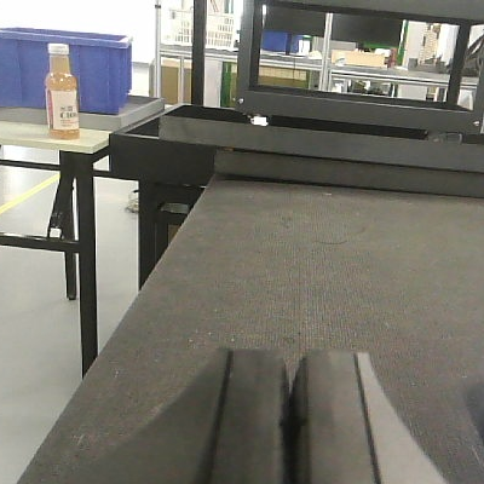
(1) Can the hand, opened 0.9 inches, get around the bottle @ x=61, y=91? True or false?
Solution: false
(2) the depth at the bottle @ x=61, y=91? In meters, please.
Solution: ~1.189 meters
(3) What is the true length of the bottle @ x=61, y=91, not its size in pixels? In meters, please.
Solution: ~0.180 meters
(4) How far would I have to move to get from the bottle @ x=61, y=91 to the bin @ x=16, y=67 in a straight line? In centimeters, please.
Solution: ~18.7 centimeters
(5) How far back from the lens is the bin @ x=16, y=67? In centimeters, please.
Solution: ~129.3 centimeters
